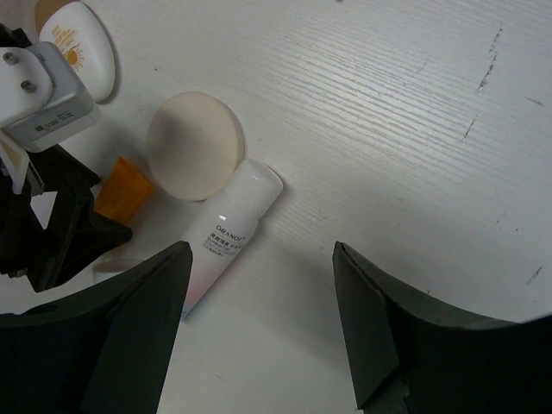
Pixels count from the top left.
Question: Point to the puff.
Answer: column 194, row 147

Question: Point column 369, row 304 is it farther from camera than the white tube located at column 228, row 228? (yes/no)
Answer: no

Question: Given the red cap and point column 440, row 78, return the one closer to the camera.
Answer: This photo doesn't show any red cap.

